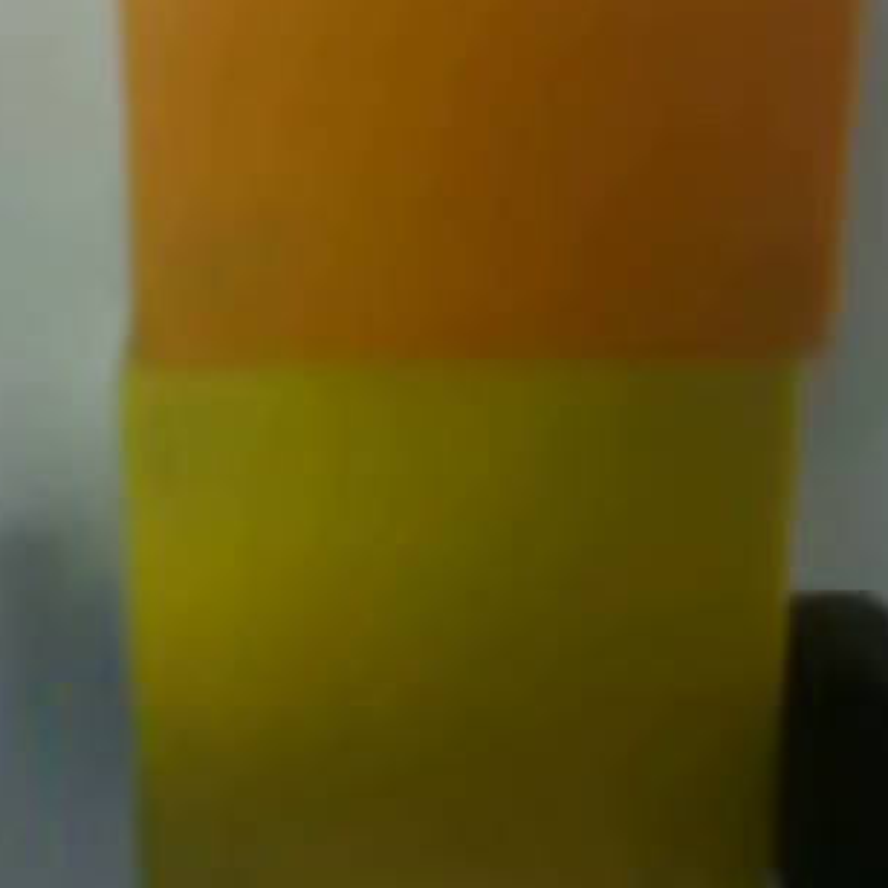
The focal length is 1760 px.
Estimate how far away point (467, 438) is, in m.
0.109
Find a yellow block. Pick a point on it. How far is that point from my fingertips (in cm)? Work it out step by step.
Where the fingertips would meet: pixel (299, 707), depth ≈ 12.0 cm
Yellow block: pixel (336, 629), depth ≈ 11.1 cm
Forward = object depth − fingertip depth = 11.1 − 12.0 = -0.9 cm
Right of the fingertips ≈ 0.2 cm
Down from the fingertips ≈ -0.7 cm
Distance = √(forward² + right² + down²) = √((-0.9)² + 0.2² + (-0.7)²) = 1.2 cm
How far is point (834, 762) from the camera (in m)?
0.119
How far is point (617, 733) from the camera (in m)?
0.114
